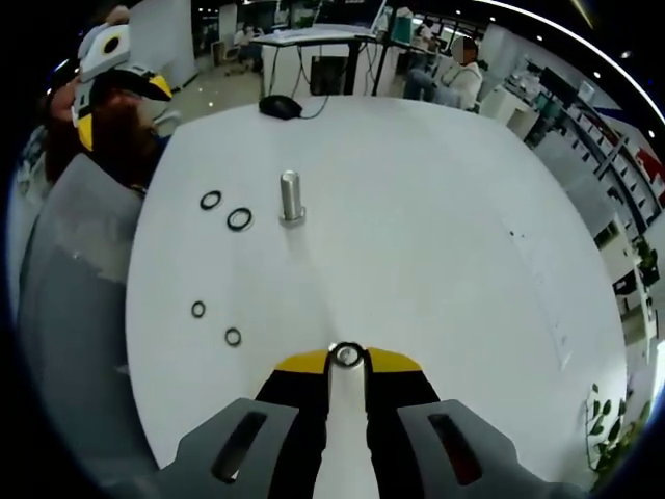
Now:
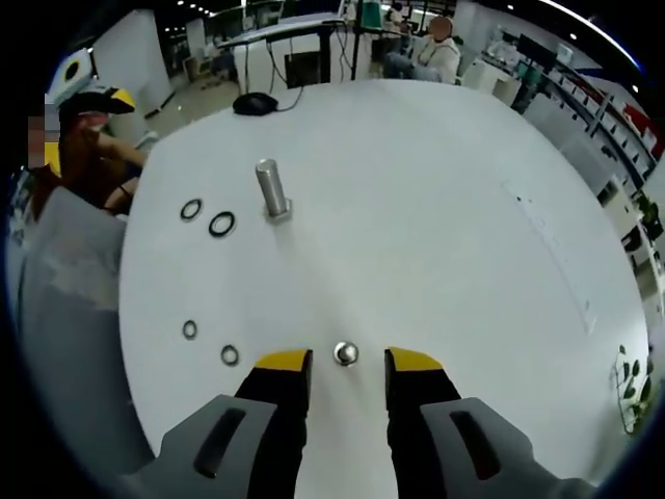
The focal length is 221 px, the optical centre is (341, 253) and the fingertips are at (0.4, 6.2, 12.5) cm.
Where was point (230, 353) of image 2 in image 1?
[233, 335]
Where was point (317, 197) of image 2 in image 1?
[329, 208]
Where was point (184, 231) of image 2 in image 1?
[201, 219]
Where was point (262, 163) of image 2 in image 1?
[287, 174]
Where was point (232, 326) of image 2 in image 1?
[237, 312]
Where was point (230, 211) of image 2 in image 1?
[248, 208]
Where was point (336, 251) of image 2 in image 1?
[339, 259]
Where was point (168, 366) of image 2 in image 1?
[172, 340]
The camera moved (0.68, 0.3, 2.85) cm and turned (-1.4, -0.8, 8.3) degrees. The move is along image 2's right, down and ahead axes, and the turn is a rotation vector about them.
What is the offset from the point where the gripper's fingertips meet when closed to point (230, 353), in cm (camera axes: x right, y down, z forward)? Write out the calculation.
In image 1: (233, 335)
Lens distortion: too large to triangulate
Depth ≈ 15.9 cm
Right of the camera ≈ -9.6 cm
Down from the camera ≈ 8.6 cm
From the fingertips = (right, down, depth) - fingertips = (-9.6, 8.6, 15.9) - (0.4, 6.2, 12.5) = (-10.0, 2.4, 3.4) cm
Is that point where the fingertips would close? no
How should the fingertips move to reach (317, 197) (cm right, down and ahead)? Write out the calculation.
In image 1: (329, 208)
Lens distortion: small
With the camera's turn undone = (329, 208) rotated by (1.4, 0.8, -8.3) degrees = (325, 204)
Shift in x = 325 - 317 = 8 px, too small to triangulate
Depth ≈ 24.1 cm
Right of the camera ≈ -2.7 cm
Down from the camera ≈ -6.4 cm
From the fingertips = (right, down, depth) - fingertips = (-2.7, -6.4, 24.1) - (0.4, 6.2, 12.5) = (-3.1, -12.6, 11.6) cm
Is that point where the fingertips would close? no
